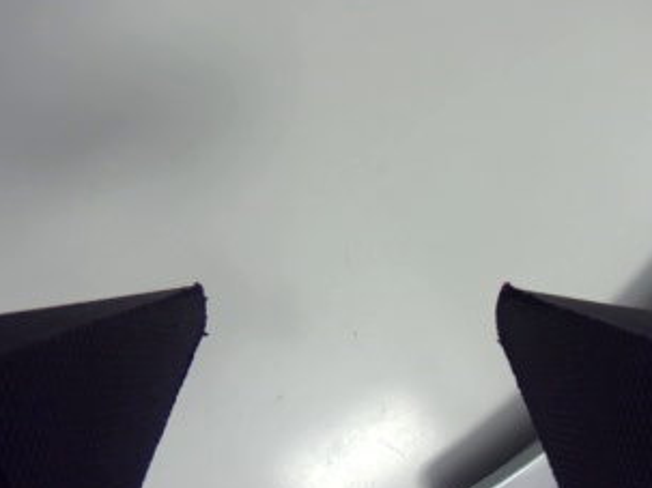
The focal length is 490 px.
In this image, the depth of the spot at column 551, row 67 is roughly 0.300 m.
Seen from the camera, the spot at column 209, row 1 lies at a depth of 0.247 m.
In camera coordinates, the spot at column 468, row 302 has a depth of 0.271 m.
In the real scene, the spot at column 551, row 67 and the spot at column 476, row 392 are separated by 0.224 m, point to point.
Measured from the camera, the spot at column 18, row 185 is 0.217 m away.
